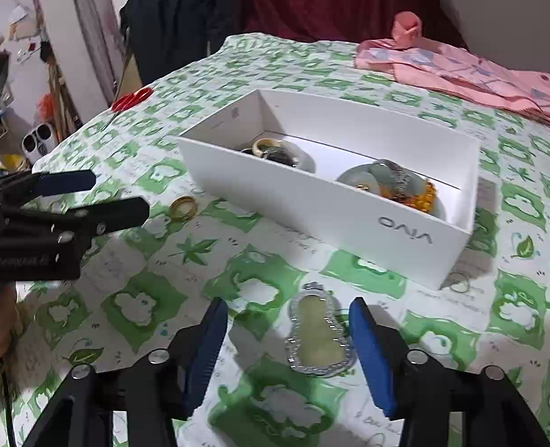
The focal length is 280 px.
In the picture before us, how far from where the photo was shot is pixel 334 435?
8.4 cm

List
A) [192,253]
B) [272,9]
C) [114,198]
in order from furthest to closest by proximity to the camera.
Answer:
[272,9], [114,198], [192,253]

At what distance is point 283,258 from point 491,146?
23.4 cm

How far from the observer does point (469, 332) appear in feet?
0.33

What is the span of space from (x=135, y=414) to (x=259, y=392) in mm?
67

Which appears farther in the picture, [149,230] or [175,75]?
[175,75]

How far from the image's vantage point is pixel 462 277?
122 millimetres

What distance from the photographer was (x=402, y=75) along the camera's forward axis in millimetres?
305

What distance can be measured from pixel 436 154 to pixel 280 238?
0.12 m

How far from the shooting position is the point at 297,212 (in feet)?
0.49

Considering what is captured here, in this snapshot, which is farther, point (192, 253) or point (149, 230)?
point (149, 230)

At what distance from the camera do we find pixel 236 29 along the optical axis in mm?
634

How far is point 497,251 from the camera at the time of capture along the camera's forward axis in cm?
12.7

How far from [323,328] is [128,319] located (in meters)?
0.11

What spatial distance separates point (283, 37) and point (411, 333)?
0.70 m

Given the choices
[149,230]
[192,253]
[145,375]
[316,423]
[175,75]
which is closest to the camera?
[145,375]

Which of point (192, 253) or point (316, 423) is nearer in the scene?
point (316, 423)

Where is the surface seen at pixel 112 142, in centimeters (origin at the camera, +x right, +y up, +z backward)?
(-21.5, 10.8, -30.8)

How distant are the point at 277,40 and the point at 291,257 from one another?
2.000ft

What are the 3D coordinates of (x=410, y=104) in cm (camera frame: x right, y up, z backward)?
(15.3, 13.9, -26.9)

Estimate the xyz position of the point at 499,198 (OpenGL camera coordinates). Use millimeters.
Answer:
(167, 21, -155)

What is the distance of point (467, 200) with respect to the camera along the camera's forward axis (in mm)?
116

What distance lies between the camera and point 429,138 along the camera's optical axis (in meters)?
0.16
